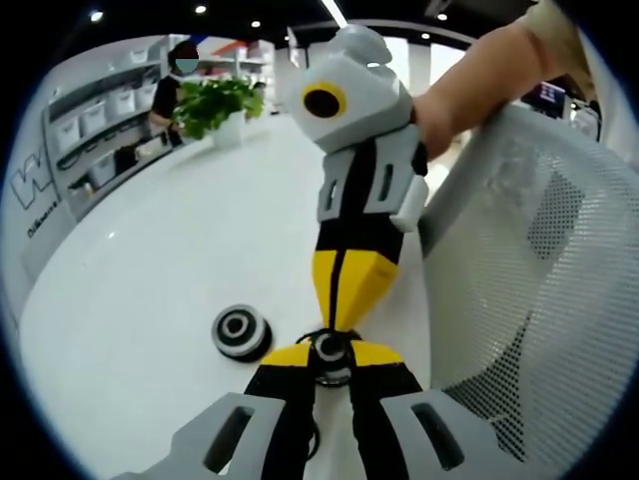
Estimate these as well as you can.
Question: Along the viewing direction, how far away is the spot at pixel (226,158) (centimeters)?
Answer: Roughly 54.5 cm.

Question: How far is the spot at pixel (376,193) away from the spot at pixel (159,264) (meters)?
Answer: approx 0.270 m

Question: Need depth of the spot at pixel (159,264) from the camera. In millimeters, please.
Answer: Looks like 213 mm.

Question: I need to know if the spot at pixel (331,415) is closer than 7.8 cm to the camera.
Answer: No

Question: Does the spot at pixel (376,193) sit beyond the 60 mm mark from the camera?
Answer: Yes

